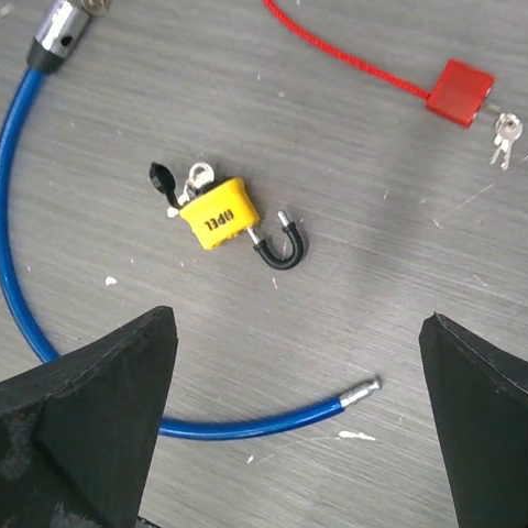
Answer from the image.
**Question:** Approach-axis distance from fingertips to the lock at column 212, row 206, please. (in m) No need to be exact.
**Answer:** ~0.16 metres

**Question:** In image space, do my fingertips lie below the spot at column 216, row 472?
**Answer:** no

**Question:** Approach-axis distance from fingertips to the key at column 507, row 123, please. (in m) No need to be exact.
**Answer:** ~0.18 metres

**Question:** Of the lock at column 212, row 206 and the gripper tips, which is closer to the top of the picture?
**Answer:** the lock at column 212, row 206

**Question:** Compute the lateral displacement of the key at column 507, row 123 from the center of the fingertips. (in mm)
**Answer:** right: 132 millimetres

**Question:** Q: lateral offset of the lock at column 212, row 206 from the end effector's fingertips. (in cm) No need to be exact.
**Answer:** left: 6 centimetres

